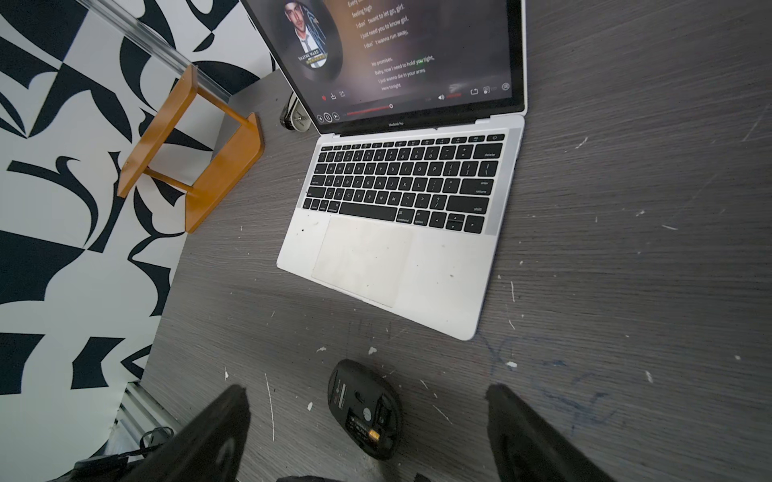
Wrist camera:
[request] How much space is there between your fingertips and the silver laptop at (405, 77)?
[reply] 29.8 cm
